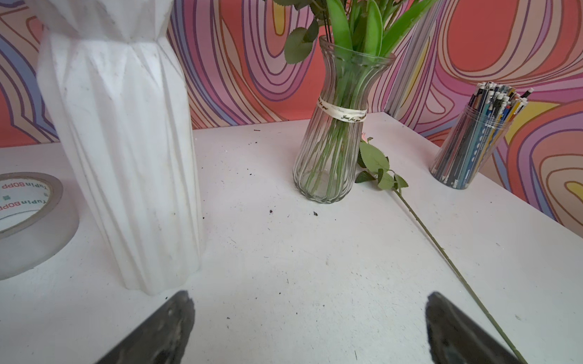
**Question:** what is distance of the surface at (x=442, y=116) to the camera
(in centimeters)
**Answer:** About 68.0 cm from the camera.

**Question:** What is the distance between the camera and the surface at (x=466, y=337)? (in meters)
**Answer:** I'd estimate 0.068 m.

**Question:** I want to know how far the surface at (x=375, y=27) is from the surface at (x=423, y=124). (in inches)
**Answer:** About 24.4 in apart.

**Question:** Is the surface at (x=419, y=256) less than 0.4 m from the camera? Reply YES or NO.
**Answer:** YES

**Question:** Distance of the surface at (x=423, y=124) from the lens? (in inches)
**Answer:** The camera is 29.0 in from the surface at (x=423, y=124).

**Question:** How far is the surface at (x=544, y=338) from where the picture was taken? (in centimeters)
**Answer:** Roughly 27.1 cm from the viewpoint.

